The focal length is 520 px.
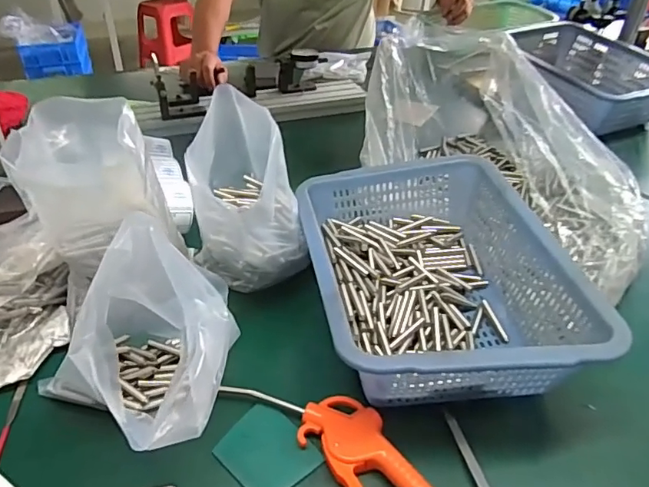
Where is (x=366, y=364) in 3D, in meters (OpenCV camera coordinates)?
(0.031, 0.090, 0.388)

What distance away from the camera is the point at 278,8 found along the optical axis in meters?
1.488

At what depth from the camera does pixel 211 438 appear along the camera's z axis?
0.432 meters

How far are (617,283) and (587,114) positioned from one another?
0.445m

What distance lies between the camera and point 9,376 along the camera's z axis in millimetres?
461

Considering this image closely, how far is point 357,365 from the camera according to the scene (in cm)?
38.9

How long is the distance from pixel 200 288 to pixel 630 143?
0.877m

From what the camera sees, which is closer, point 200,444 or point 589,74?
point 200,444

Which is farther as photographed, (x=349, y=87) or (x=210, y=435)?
(x=349, y=87)

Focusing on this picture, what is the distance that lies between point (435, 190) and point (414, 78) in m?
0.352

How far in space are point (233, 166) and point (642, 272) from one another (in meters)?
0.497

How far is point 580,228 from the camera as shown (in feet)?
2.005

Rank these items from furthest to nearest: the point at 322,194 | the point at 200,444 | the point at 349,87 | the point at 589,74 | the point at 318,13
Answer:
the point at 318,13
the point at 589,74
the point at 349,87
the point at 322,194
the point at 200,444

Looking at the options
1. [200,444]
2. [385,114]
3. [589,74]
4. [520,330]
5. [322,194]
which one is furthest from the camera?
[589,74]

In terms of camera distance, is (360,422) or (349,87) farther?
(349,87)

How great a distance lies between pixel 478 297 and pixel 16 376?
469 mm

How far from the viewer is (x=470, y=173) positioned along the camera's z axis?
628 millimetres

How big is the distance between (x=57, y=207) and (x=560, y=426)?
1.600 feet

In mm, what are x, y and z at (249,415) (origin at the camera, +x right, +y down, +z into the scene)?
(-67, 152, 453)

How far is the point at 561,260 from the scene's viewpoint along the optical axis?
48.4 cm

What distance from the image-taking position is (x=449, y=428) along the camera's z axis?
0.447 metres

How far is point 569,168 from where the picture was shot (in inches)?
29.51

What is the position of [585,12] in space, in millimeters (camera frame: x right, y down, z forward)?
(578, -514, 1200)
